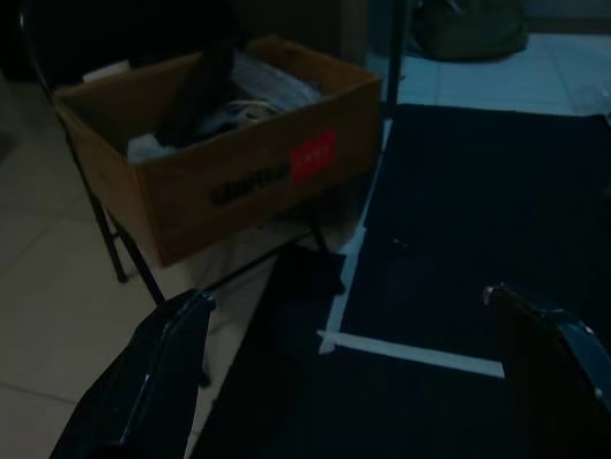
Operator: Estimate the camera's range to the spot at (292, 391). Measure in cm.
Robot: Approx. 94.1 cm.
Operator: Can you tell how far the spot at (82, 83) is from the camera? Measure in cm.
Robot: Approx. 90.4 cm.
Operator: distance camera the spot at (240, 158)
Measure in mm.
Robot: Approx. 673 mm.
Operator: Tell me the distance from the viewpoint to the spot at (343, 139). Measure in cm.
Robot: Approx. 79.7 cm.
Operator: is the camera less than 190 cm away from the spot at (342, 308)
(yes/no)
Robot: Yes.
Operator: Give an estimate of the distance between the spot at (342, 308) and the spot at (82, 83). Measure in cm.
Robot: Approx. 70.9 cm.
